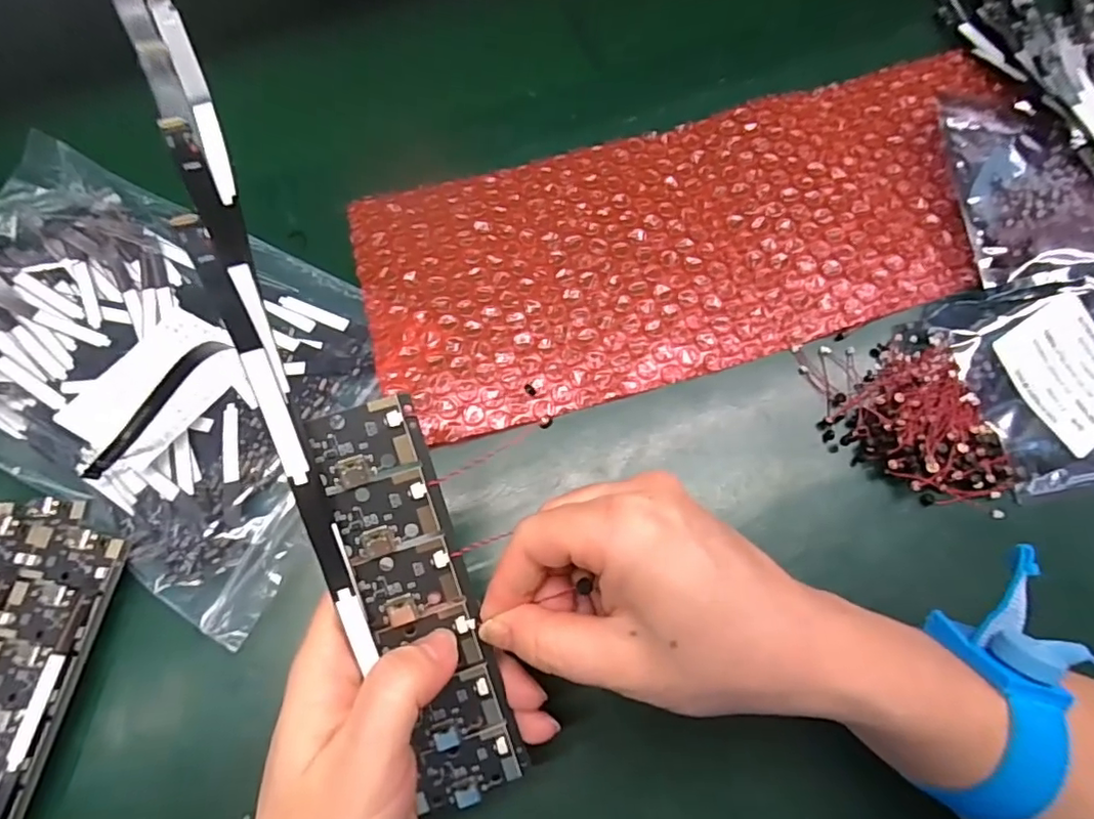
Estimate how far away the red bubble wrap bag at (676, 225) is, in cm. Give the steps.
Opposite edges: (354, 256), (1007, 93)
Actual size ≈ 33.7 cm
Size in the image = √((1007 - 354)² + (256 - 93)²) = 673 px
Focal length ≈ 570 px
Distance from the camera = focal length · actual size / size in the image = 570 · 33.7 / 673 = 28.5 cm
